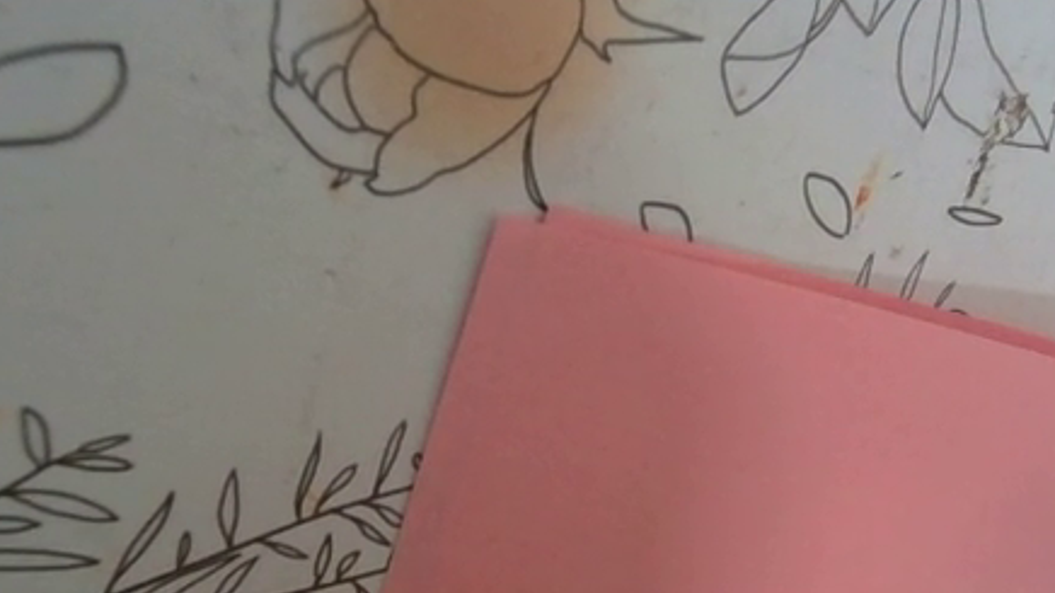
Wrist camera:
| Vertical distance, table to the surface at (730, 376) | 0 millimetres. |
